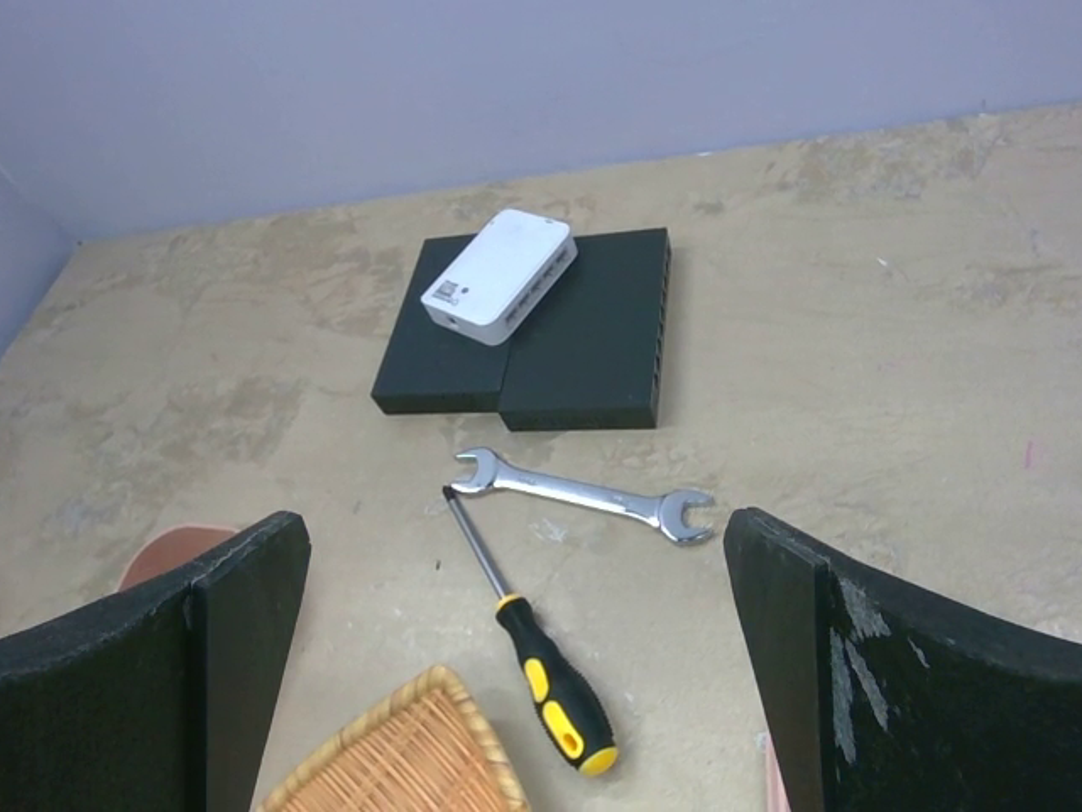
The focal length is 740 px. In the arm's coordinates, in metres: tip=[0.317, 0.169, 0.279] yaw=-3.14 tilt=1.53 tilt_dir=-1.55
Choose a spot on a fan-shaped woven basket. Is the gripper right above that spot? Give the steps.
Fan-shaped woven basket: at (415, 760)
Going straight down, the gripper lands: below the picture
Gap right in the picture ≈ -0.132 m
Gap up in the picture ≈ 0.033 m
Picture right, in the arm's axes = (cos(yaw), sin(yaw)) = (cos(-3.14), sin(-3.14)) = (-1.000, -0.002)
Picture up, in the arm's axes = (-sin(yaw), cos(yaw)) = (0.002, -1.000)
Move = gap right * picture right + gap up * picture up = -0.132 * (-1.000, -0.002) + 0.033 * (0.002, -1.000) = (0.132, -0.033) m
Target = tip + move = (0.317, 0.169) + (0.132, -0.033) = (0.449, 0.136) m
Length of the move = sqrt(0.132^2 + (-0.033)^2) = 0.136 m
Lined up (within 0.02 m)? 0.136 >= 0.02, so no
